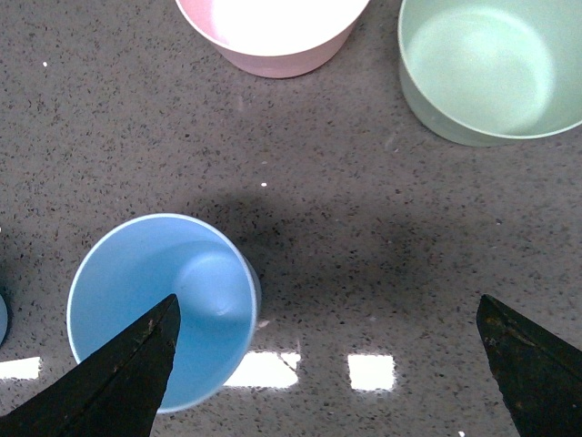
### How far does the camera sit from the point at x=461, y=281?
About 21.3 cm

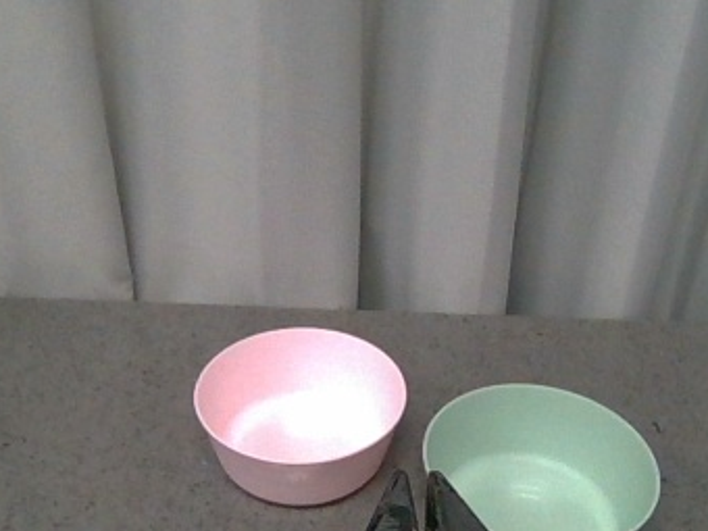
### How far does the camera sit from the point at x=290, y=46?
About 52.4 cm

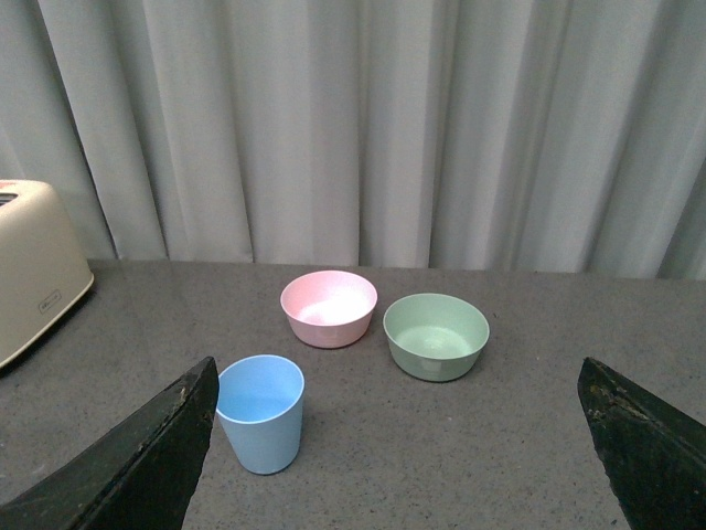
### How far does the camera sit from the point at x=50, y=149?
About 61.5 cm

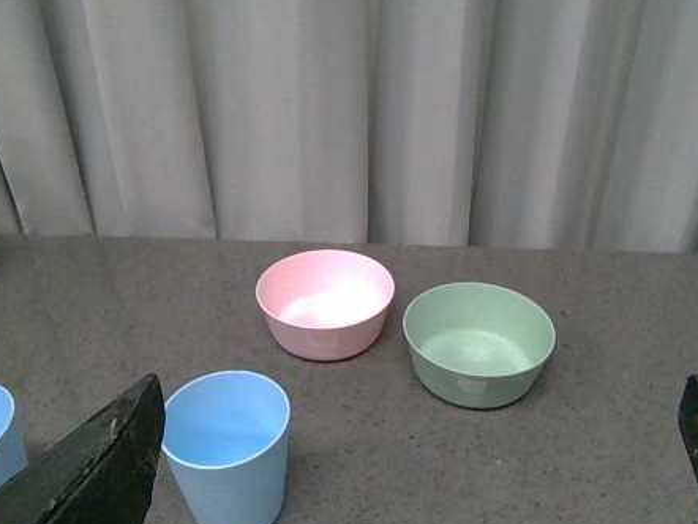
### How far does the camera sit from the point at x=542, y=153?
About 65.8 cm

